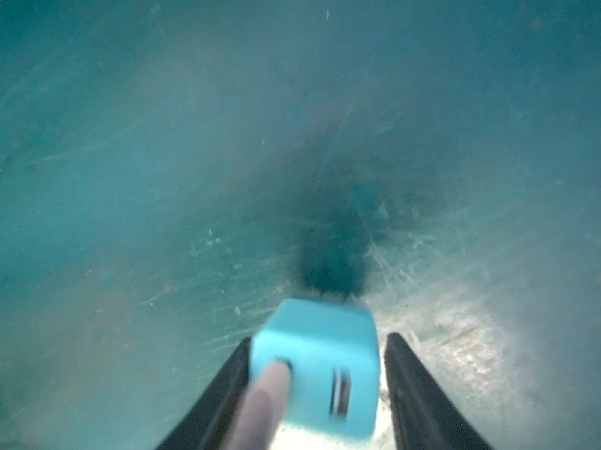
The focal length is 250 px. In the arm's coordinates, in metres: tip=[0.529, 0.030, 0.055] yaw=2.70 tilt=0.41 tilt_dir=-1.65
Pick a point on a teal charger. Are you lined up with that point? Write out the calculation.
Teal charger: pixel (320, 335)
Spot straight below the gripper: (316, 355)
Offset right in the image ≈ 0.002 m
Offset up in the image ≈ 0.012 m
Image right, in the arm's axes = (cos(yaw), sin(yaw)) = (cos(2.70), sin(2.70)) = (-0.904, 0.427)
Image up, in the arm's axes = (-sin(yaw), cos(yaw)) = (-0.427, -0.904)
Move = offset right * image right + offset up * image up = 0.002 * (-0.904, 0.427) + 0.012 * (-0.427, -0.904) = (-0.007, -0.010) m
New position = tip + move = (0.529, 0.030) + (-0.007, -0.010) = (0.522, 0.020) m
Distance to move = sqrt((-0.007)^2 + (-0.010)^2) = 0.012 m
Lined up (within 0.02 m)? 0.012 < 0.02, so yes
